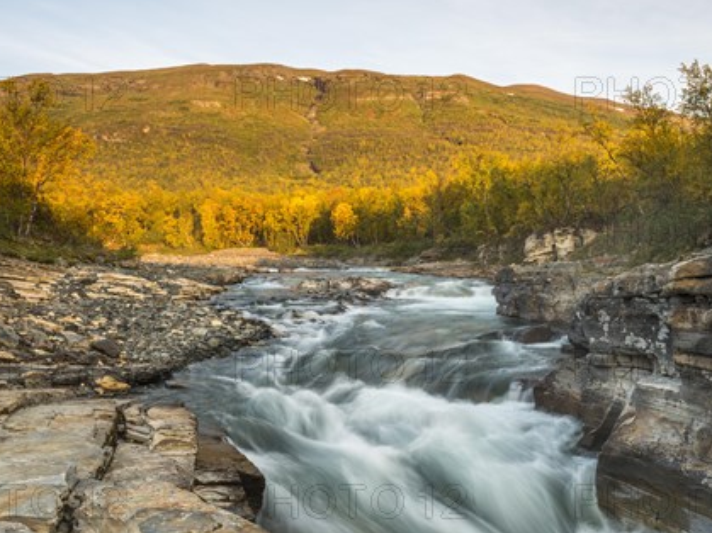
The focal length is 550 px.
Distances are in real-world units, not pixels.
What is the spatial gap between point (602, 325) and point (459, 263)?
143 ft

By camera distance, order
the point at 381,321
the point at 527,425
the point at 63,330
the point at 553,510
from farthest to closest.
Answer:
the point at 381,321 → the point at 63,330 → the point at 527,425 → the point at 553,510

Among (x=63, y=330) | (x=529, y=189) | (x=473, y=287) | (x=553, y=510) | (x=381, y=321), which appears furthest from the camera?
(x=529, y=189)

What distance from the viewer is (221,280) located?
121 ft

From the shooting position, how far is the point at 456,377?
516 inches

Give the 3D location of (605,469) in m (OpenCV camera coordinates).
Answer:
(3.93, 3.19, 8.32)

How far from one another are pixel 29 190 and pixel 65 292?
13.6 meters

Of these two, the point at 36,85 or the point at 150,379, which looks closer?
the point at 150,379

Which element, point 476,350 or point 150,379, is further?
point 476,350

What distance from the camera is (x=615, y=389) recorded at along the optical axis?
9556mm

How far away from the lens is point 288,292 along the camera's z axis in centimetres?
3187

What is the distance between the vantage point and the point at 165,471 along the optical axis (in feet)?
21.1

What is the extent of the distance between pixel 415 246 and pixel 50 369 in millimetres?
56973

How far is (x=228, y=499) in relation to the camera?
6.92 m

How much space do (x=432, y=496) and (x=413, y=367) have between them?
5.19 metres

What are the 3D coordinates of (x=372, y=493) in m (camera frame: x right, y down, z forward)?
(0.30, 3.77, 9.09)

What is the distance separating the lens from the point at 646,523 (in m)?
7.42

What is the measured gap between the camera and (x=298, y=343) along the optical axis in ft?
57.4

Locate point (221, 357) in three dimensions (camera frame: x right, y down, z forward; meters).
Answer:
(-3.58, 2.46, 15.17)

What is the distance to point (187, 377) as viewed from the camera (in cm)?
1308

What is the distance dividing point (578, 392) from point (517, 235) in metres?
41.6

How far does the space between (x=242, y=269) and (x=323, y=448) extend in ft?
143

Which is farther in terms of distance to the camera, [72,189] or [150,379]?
[72,189]
